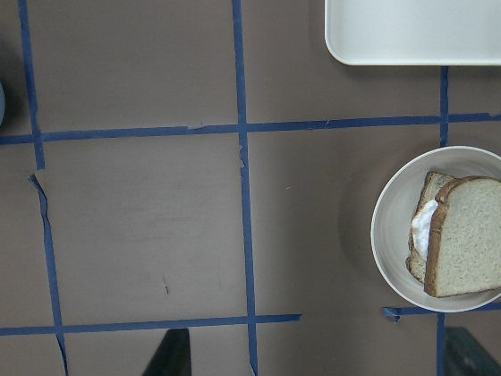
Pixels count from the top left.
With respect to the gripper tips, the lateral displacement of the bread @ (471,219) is 8 in to the right.
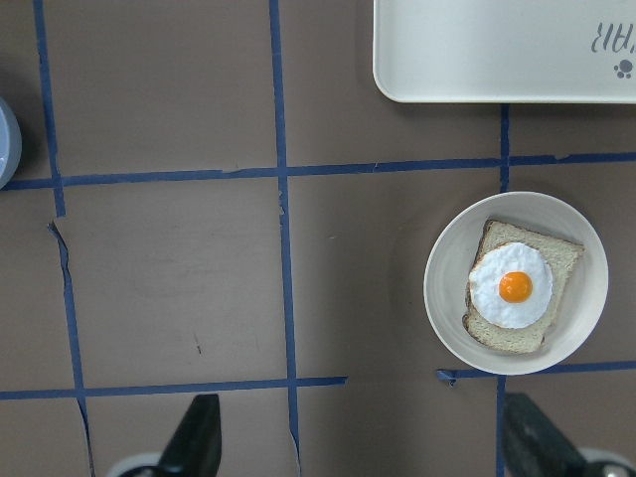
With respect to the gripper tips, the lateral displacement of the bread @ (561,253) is 10 in to the right.
